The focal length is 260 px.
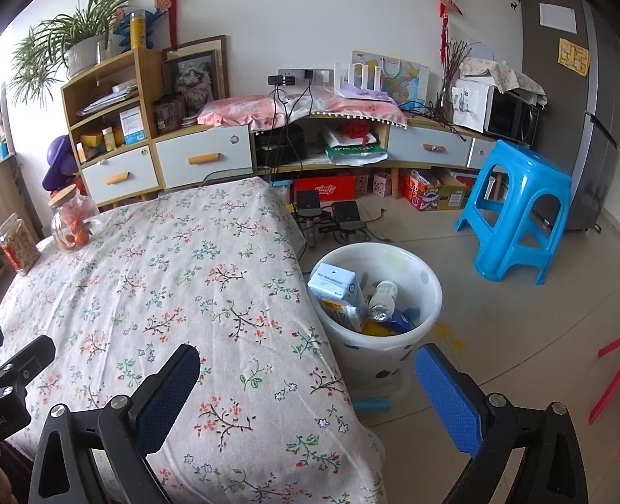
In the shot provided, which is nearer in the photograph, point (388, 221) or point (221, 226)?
point (221, 226)

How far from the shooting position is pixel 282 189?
3.552 feet

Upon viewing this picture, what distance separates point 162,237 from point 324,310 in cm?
32.0

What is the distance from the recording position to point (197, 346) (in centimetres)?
25.1

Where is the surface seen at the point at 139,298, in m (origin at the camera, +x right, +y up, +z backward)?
(-0.240, -0.062, -0.305)

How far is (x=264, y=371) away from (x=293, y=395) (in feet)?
0.126

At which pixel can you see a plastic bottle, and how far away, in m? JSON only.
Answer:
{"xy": [382, 298], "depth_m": 0.348}

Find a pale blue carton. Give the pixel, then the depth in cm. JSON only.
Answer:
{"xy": [336, 290], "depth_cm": 28.2}

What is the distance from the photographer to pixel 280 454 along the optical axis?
0.541ft

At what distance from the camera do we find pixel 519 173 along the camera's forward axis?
2.014ft

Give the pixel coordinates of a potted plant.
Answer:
(75, 48)

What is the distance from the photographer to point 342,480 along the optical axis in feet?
0.526

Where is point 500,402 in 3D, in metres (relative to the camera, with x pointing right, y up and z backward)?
(0.063, -0.048, -0.057)

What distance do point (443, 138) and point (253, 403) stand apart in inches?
48.15

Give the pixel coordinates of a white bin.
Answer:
[391,334]

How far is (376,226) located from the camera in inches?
39.98

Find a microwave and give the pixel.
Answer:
[513,118]

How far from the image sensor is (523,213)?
24.84 inches

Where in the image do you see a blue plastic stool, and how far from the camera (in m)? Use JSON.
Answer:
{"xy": [517, 212], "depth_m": 0.639}

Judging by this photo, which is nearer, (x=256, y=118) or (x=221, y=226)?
(x=221, y=226)

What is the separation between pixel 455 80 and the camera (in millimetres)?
1012

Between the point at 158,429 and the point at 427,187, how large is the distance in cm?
119.8

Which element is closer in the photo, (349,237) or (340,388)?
(340,388)
